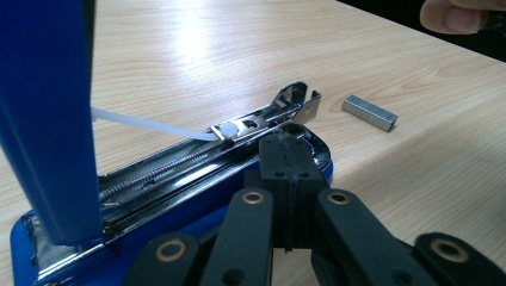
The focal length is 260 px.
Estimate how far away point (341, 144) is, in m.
0.160
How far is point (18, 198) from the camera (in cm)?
11.3
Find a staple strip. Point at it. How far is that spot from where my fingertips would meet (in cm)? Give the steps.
Where the fingertips would meet: pixel (275, 160), depth ≈ 11.4 cm
Staple strip: pixel (359, 107), depth ≈ 17.9 cm
Forward = object depth − fingertip depth = 17.9 − 11.4 = 6.5 cm
Right of the fingertips ≈ 6.4 cm
Down from the fingertips ≈ -3.2 cm
Total distance = √(forward² + right² + down²) = √(6.5² + 6.4² + (-3.2)²) = 9.7 cm
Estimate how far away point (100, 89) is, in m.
0.183
